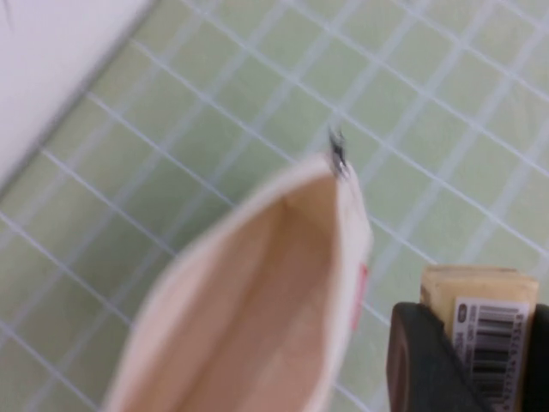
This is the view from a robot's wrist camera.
yellow-tan eraser visible?
Yes.

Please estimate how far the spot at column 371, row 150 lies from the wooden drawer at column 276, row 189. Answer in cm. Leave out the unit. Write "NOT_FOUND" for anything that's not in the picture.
NOT_FOUND

Can you tell if the spot at column 327, row 30 is more than 60 cm away from the camera?
No.

